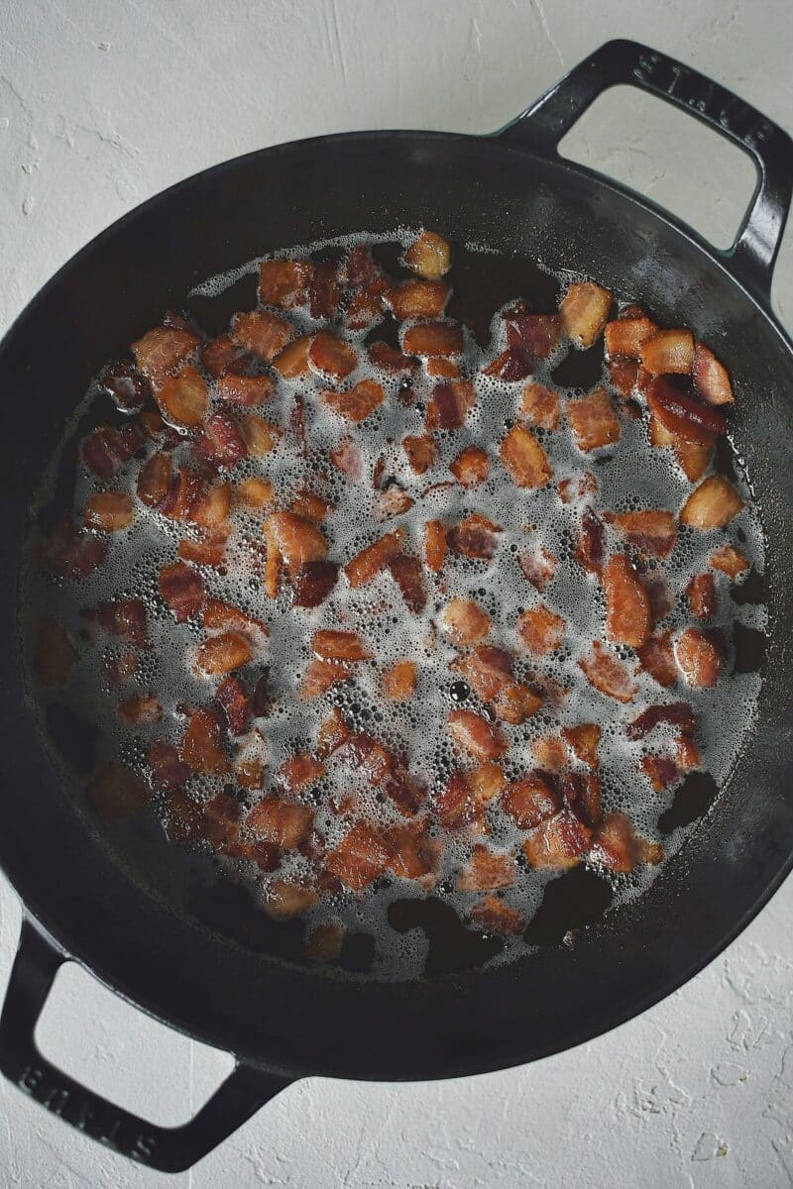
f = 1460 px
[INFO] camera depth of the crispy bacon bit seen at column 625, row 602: 20 inches
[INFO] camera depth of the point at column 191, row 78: 20 inches
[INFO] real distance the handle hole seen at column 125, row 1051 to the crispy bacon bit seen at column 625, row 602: 9 inches
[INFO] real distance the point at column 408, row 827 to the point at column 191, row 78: 11 inches
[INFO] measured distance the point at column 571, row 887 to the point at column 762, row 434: 7 inches
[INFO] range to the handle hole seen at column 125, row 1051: 20 inches
